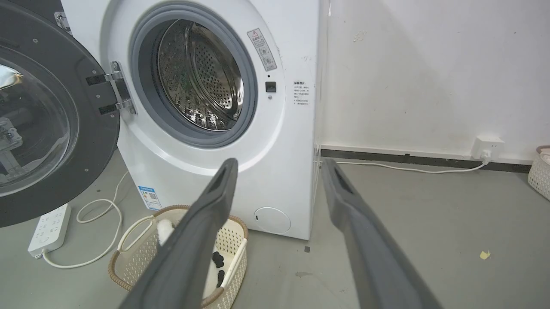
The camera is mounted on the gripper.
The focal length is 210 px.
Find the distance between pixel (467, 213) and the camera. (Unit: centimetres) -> I'd say 72.2 cm.
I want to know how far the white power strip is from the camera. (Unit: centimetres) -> Somewhere near 73.7 cm.
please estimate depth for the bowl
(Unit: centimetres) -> I can't find the bowl in this picture.
